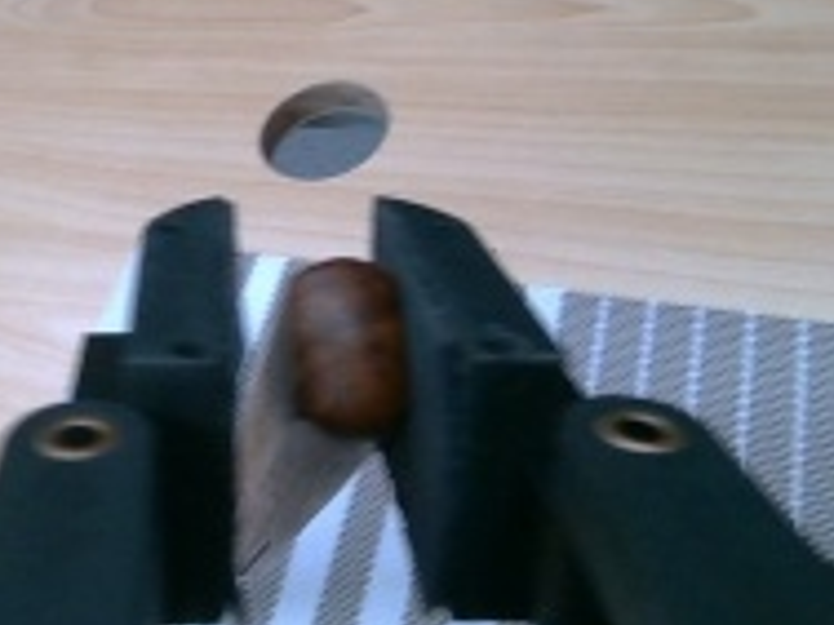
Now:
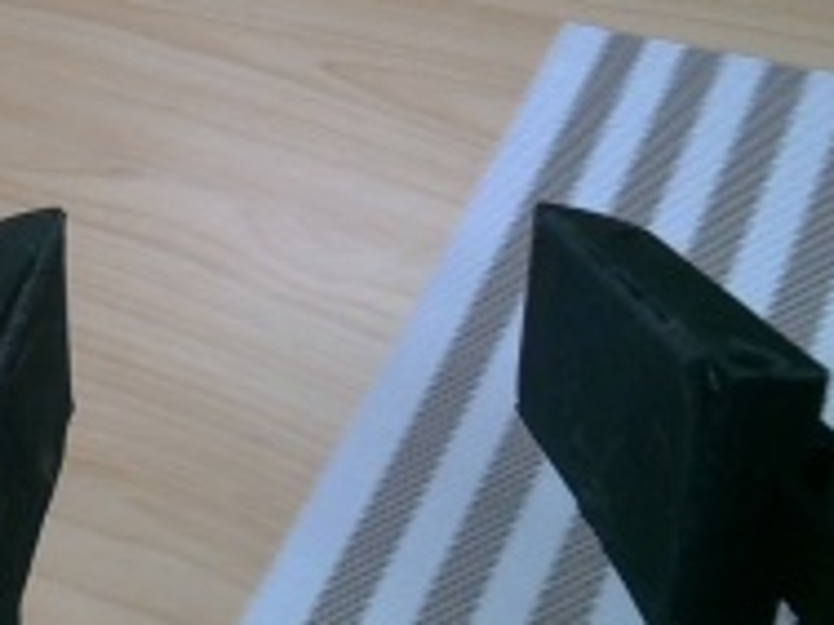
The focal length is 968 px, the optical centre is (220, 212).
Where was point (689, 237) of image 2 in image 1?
hidden
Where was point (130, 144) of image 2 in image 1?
out of view
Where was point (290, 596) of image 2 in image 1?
out of view
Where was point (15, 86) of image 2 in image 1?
out of view
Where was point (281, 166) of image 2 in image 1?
out of view
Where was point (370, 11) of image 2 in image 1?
out of view
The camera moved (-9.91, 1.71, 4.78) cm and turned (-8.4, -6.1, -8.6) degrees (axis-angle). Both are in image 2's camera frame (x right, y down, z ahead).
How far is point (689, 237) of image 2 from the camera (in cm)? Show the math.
Match in image 1: hidden, so can't triangulate
Estimated depth ≈ 25.7 cm
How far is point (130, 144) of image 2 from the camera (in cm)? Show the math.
Match in image 1: out of view, so can't triangulate
Estimated depth ≈ 33.9 cm
